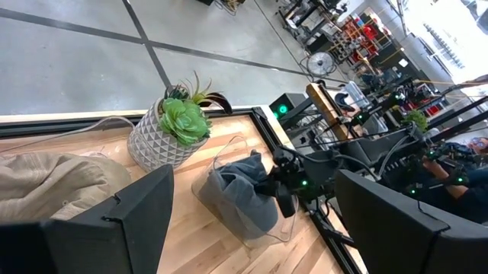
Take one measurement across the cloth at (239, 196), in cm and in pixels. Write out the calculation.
Actual size: about 18.9 cm
Edges: (225, 165), (259, 237)
Size in pixels = sqrt((259 - 225)^2 + (237 - 165)^2) = 80 px
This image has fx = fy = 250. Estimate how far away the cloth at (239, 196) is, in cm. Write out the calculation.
Depth = focal length * actual size / size in pixels = 250 * 18.9 / 80 = 59.1 cm
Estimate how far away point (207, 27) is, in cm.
319.6
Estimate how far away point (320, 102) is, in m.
1.99
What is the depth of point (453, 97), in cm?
424.6
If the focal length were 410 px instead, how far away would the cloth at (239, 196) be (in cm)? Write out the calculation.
Depth = focal length * actual size / size in pixels = 410 * 18.9 / 80 = 96.9 cm
